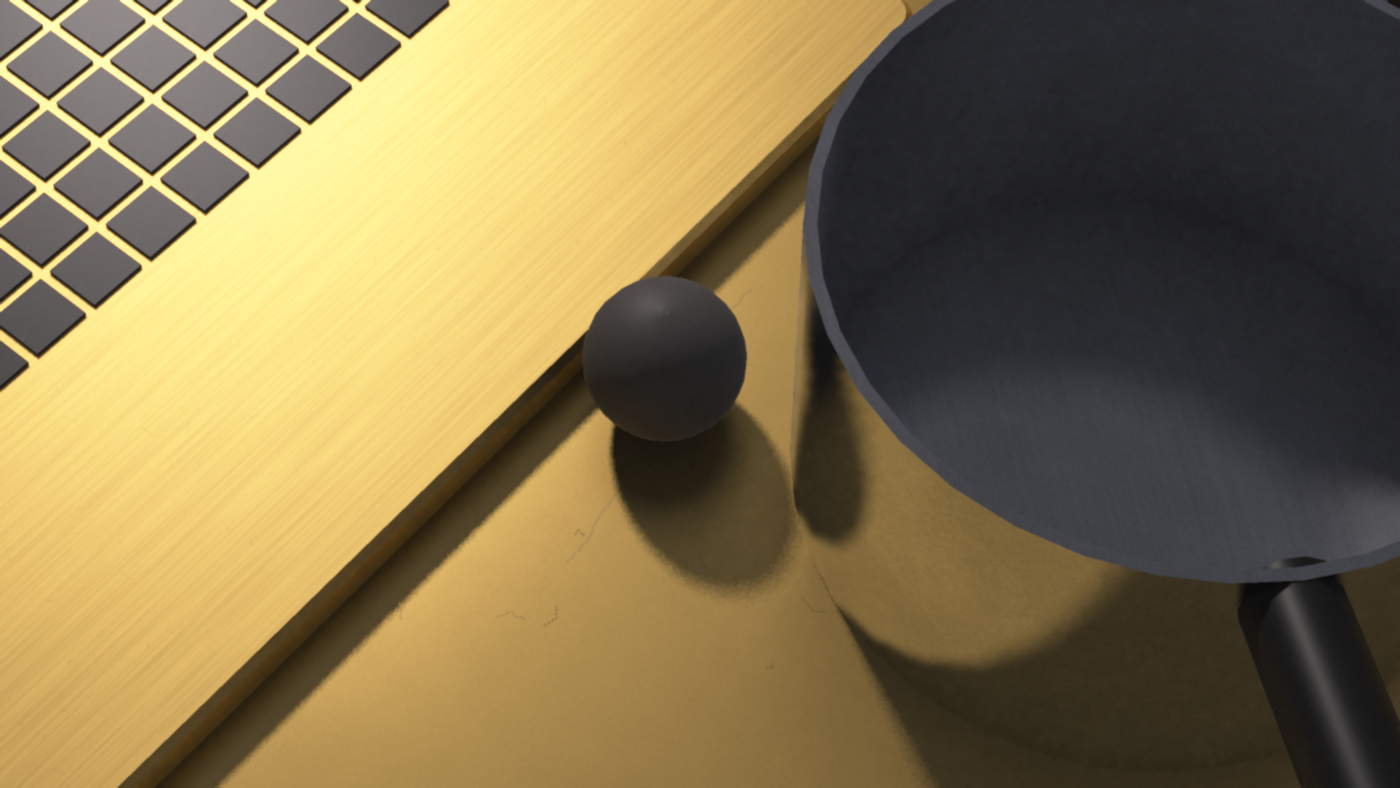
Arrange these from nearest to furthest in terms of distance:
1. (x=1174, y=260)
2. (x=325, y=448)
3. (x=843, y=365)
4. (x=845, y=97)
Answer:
1. (x=843, y=365)
2. (x=845, y=97)
3. (x=325, y=448)
4. (x=1174, y=260)

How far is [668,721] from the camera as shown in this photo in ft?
1.98

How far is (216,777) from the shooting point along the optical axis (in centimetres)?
59.2

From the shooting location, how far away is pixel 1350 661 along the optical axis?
506 millimetres

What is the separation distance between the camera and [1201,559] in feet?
2.05

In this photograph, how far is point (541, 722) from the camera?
0.60 metres

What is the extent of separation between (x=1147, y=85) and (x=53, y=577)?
0.948 ft

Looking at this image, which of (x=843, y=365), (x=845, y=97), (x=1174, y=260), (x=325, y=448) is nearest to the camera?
(x=843, y=365)

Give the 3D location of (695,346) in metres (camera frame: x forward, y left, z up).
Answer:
(0.615, 0.001, 0.011)

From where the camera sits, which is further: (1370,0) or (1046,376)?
(1046,376)

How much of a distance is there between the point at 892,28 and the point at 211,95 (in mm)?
181

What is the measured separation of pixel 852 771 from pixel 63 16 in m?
0.29

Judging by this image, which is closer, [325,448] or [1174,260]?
[325,448]

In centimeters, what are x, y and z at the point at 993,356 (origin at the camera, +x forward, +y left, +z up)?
(65.5, -7.3, 0.9)

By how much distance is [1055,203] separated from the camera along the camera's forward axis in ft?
2.24

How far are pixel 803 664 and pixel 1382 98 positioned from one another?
7.53 inches

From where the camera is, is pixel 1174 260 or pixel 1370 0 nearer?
pixel 1370 0

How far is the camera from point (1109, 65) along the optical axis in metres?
0.64

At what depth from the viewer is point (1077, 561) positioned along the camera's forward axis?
52.3 centimetres

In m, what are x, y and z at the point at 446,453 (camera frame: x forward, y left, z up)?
(0.626, 0.061, -0.014)

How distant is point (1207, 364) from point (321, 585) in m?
0.23

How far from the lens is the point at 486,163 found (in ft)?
2.21

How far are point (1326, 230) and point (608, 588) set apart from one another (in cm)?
20.4
